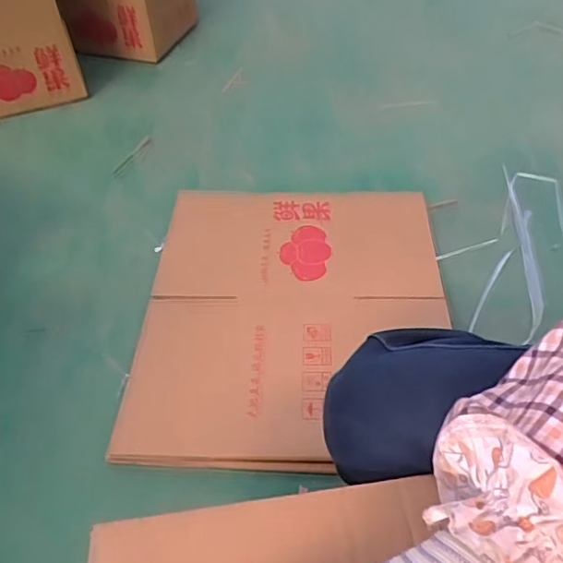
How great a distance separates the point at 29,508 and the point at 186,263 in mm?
452

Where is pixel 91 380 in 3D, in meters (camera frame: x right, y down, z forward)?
(-0.295, 0.154, 0.853)

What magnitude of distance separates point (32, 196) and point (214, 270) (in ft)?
1.546

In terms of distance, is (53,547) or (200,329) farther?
(200,329)

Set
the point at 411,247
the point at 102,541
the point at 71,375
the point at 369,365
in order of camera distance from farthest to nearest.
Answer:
the point at 411,247 → the point at 71,375 → the point at 369,365 → the point at 102,541

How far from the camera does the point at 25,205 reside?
115.1 cm

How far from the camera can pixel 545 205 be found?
1.095 m

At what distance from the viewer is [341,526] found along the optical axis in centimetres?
36.6

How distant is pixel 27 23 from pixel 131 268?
0.672 m

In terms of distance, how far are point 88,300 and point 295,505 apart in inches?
27.13

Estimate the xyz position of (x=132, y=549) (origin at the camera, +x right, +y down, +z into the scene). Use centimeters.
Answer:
(-9.8, 17.6, 36.0)

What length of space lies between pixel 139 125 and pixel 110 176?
0.867ft

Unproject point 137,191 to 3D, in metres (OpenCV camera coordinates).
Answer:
(-0.324, -0.202, 1.233)

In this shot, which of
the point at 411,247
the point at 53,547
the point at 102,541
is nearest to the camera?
the point at 102,541

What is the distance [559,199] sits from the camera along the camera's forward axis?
1.102 metres

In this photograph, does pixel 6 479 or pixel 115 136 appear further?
pixel 115 136

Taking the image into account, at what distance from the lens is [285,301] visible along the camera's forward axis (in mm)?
918

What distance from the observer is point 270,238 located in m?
1.024

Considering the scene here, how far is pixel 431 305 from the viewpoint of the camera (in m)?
0.913

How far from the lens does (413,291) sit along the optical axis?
92.4cm

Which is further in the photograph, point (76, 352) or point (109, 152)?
point (109, 152)

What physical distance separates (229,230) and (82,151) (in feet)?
1.451

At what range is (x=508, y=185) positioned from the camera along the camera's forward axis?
1.125 m
